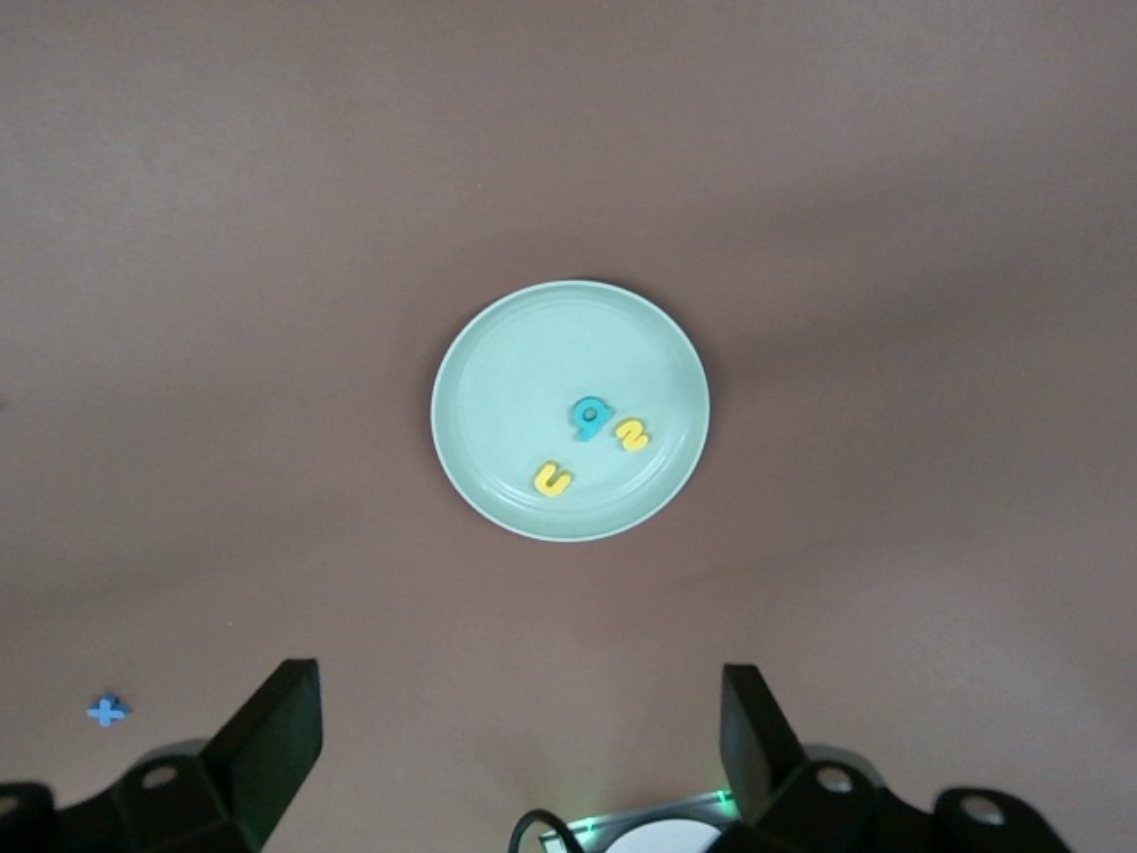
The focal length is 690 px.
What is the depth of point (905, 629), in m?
0.606
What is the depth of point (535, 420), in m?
0.511
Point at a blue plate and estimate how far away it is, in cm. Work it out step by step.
Position in the image: (571, 404)
Endpoints: (432, 411), (707, 411)
Apparent span = 707 − 432 = 275 px
Real span ≈ 19.7 cm
Distance = focal length × real span ÷ apparent span = 690 × 19.7 ÷ 275 = 49.4 cm
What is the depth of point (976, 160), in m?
0.462
